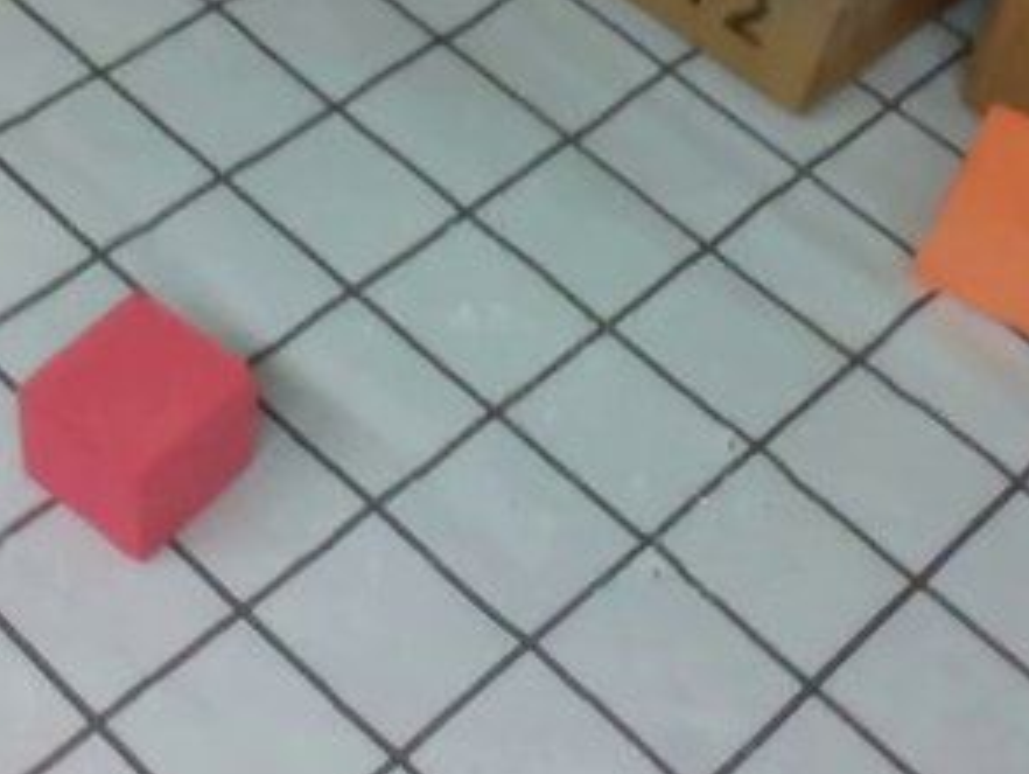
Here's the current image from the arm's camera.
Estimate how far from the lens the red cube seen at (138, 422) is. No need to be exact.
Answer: 17 inches
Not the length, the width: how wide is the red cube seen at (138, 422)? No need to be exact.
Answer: 2 inches
